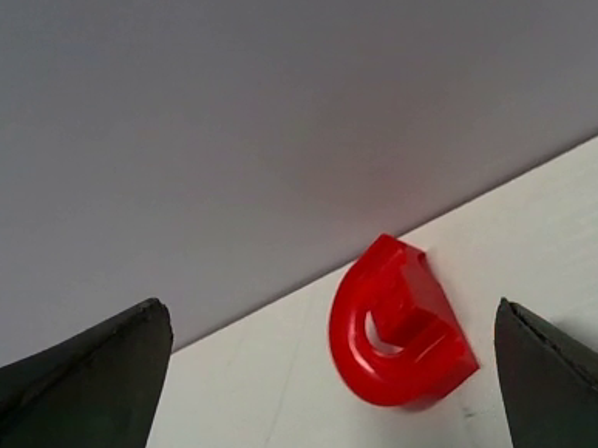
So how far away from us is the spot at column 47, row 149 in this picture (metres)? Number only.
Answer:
0.189
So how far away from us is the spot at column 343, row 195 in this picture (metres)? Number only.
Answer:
0.197
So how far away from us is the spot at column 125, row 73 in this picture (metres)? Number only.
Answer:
0.158
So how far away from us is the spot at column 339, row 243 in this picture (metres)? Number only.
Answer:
0.223
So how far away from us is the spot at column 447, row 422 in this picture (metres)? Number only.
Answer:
0.164
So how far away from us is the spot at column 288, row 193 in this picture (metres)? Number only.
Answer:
0.199
